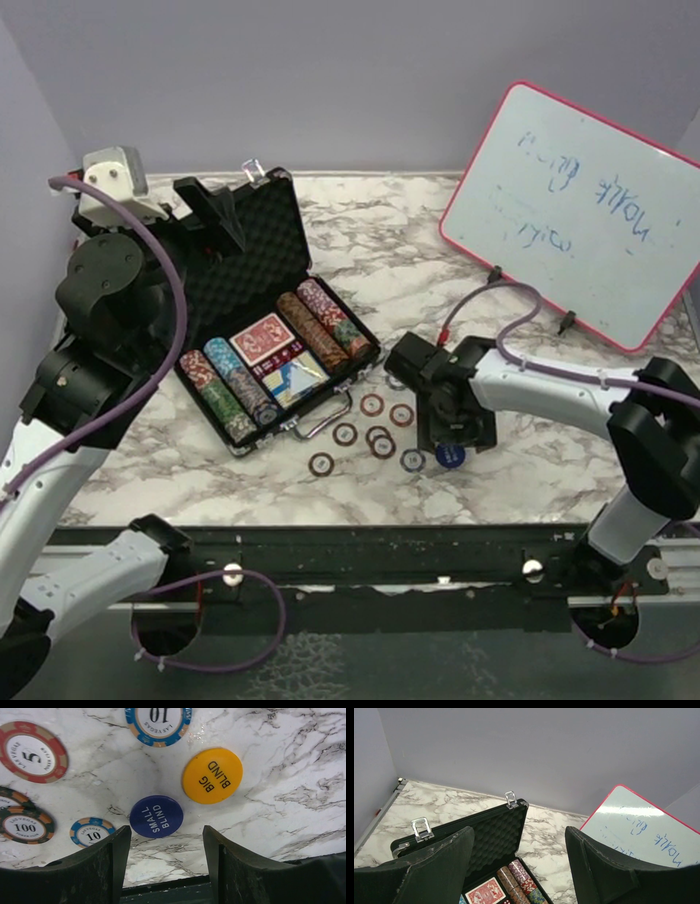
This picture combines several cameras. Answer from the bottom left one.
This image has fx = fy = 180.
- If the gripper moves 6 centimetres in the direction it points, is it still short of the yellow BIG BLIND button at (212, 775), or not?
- no
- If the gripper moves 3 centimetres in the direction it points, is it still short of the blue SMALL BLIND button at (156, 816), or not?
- no
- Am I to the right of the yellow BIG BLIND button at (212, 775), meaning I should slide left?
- no
